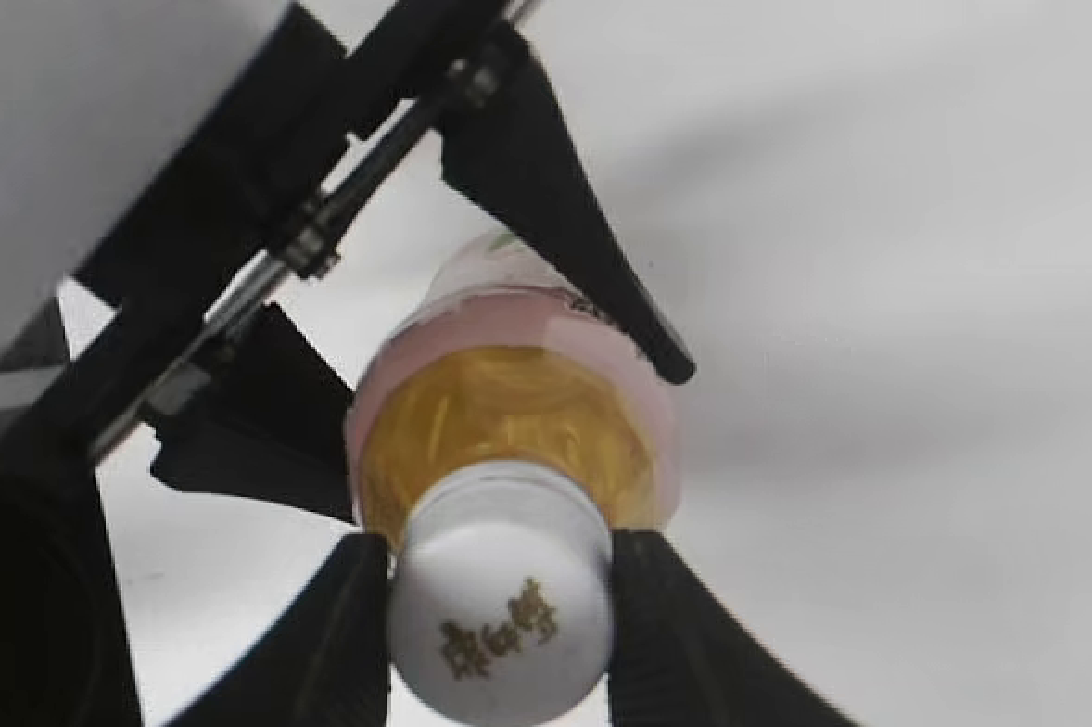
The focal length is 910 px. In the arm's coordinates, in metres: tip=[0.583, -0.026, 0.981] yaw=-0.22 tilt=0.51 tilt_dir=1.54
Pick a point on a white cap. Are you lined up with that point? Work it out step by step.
White cap: at (499, 620)
Where the gripper would land: (503, 602)
Error right in the picture ≈ 0.000 m
Error up in the picture ≈ -0.001 m
Picture right, in the arm's axes = (cos(yaw), sin(yaw)) = (cos(-0.22), sin(-0.22)) = (0.976, -0.218)
Picture up, in the arm's axes = (-sin(yaw), cos(yaw)) = (0.218, 0.976)
Move = error right * picture right + error up * picture up = 0.000 * (0.976, -0.218) + (-0.001) * (0.218, 0.976) = (0.000, -0.001) m
Target = tip + move = (0.583, -0.026) + (0.000, -0.001) = (0.583, -0.027) m
Length of the move = sqrt(0.000^2 + (-0.001)^2) = 0.001 m
Lined up (within 0.02 m)? 0.001 < 0.02, so yes
